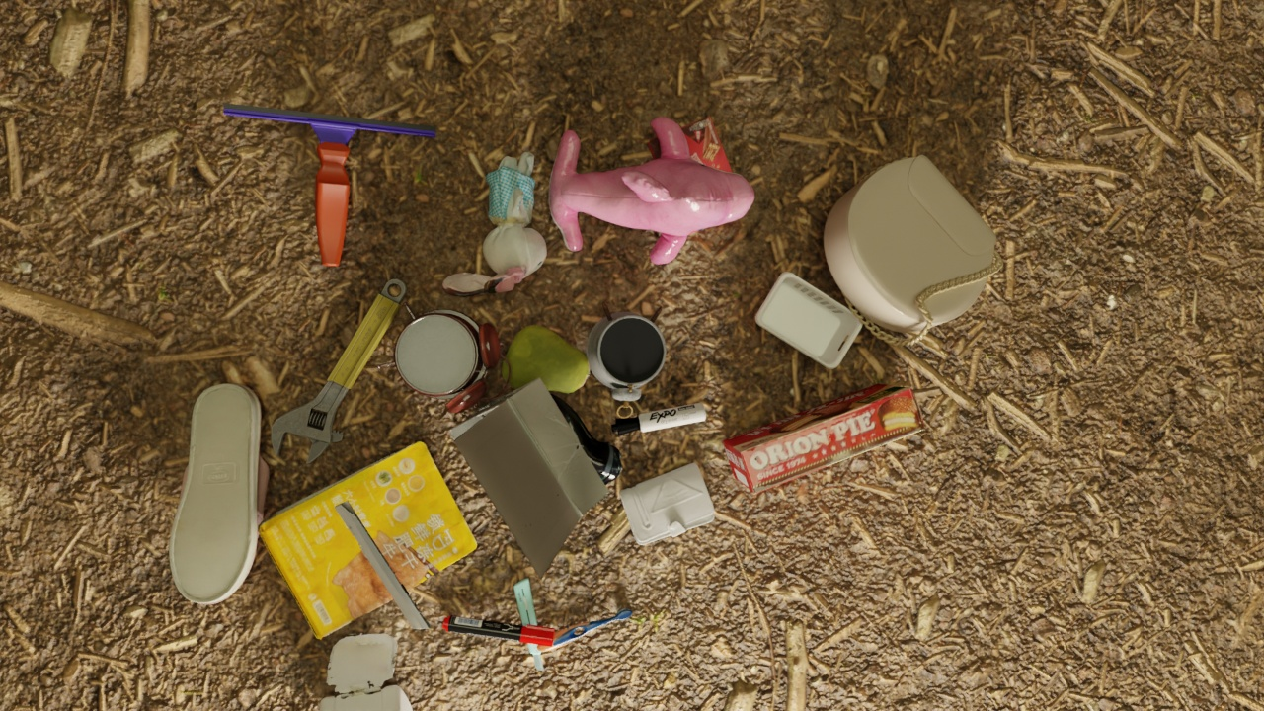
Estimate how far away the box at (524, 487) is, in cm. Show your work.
Edges: (457, 424), (548, 569)
Real span ≈ 19.3 cm
Span in the image = √((548 − 457)² + (569 − 424)²) = 171 px
Focal length ≈ 910 px
Depth = focal length × real span ÷ span in the image = 910 × 19.3 ÷ 171 = 102.7 cm
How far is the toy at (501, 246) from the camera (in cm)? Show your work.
Edges: (529, 152), (471, 296)
Real span ≈ 19.7 cm
Span in the image = √((529 − 471)² + (296 − 152)²) = 155 px
Depth = focal length × real span ÷ span in the image = 910 × 19.7 ÷ 155 = 115.7 cm
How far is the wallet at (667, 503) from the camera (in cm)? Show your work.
Edges: (627, 520), (707, 490)
Real span ≈ 11.4 cm
Span in the image = √((707 − 627)² + (520 − 490)²) = 85 px
Depth = focal length × real span ÷ span in the image = 910 × 11.4 ÷ 85 = 122.0 cm
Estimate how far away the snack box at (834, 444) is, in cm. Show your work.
Edges: (730, 468), (916, 401)
Real span ≈ 25.8 cm
Span in the image = √((916 − 730)² + (468 − 401)²) = 198 px
Depth = focal length × real span ÷ span in the image = 910 × 25.8 ÷ 198 = 118.6 cm
